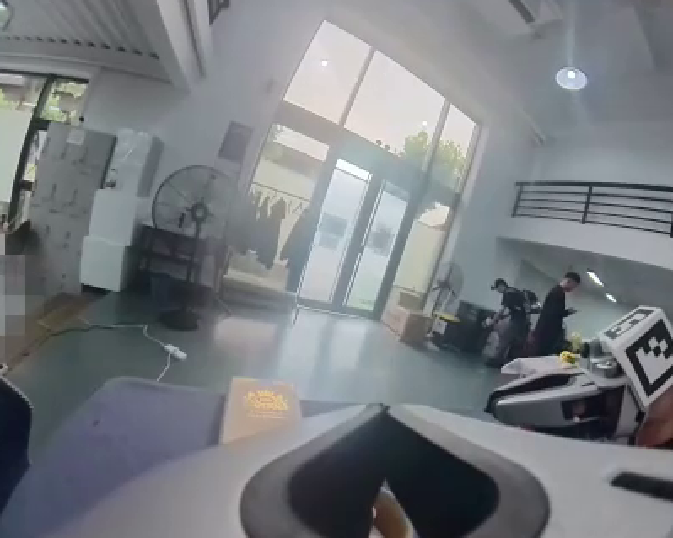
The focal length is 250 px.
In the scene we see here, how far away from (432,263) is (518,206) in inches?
153.78

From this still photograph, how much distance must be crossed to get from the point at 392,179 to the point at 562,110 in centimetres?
651.1

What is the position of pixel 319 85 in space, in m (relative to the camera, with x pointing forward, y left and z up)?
(5.973, 0.622, 4.784)

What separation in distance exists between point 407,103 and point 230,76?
16.072 feet

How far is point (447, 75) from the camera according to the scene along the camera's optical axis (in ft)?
21.224

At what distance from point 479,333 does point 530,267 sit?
13.768 feet

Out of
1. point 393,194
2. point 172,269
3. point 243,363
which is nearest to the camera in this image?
point 243,363

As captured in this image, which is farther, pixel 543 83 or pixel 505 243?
pixel 505 243

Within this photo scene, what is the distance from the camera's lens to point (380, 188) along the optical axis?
7102 millimetres

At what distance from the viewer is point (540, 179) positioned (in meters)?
6.776

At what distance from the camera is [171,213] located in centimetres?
418.8

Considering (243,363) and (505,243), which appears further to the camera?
(505,243)

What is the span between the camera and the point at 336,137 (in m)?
6.455

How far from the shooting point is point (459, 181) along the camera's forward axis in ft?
24.964

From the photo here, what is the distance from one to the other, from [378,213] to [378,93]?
3.536 m

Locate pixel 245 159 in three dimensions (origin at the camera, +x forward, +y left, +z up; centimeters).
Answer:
(542.0, 205.0, 238.5)

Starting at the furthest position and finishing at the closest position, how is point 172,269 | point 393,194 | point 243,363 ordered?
point 393,194, point 172,269, point 243,363

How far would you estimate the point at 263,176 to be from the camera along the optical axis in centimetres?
606.6

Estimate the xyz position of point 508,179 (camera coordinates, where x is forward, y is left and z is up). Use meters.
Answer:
(7.453, -5.964, 3.330)

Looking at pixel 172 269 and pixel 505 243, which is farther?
pixel 505 243

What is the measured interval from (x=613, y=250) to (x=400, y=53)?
853.0 centimetres

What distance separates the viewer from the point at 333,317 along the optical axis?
6932 mm

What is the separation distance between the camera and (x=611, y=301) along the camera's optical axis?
6367 mm
